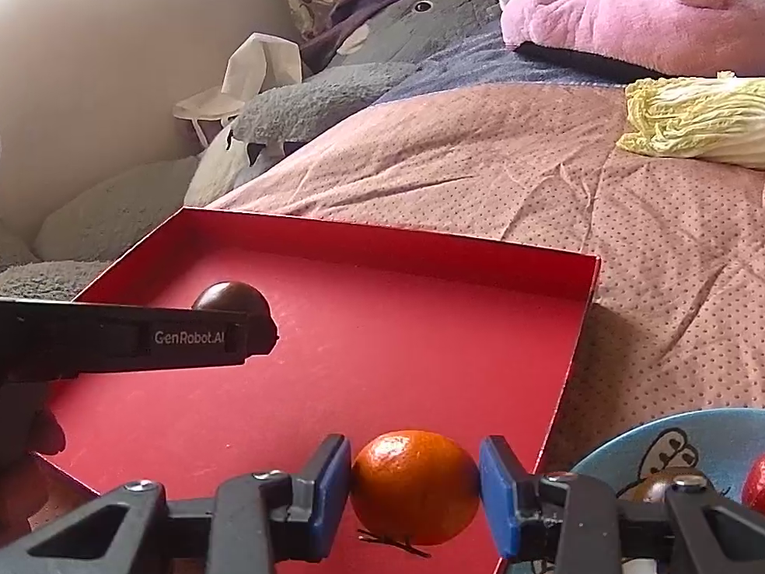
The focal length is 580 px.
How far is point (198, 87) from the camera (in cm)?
135.0
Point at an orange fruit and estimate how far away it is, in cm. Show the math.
Location: (414, 480)
Opposite edges: (413, 545), (417, 430)
Size in pixels = sqrt((417 - 413)**2 + (545 - 430)**2) = 115 px
Actual size ~ 2.7 cm
Depth = focal length * actual size / size in pixels = 580 * 2.7 / 115 = 13.6 cm
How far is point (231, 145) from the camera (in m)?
0.99
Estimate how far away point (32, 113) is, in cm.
100.3
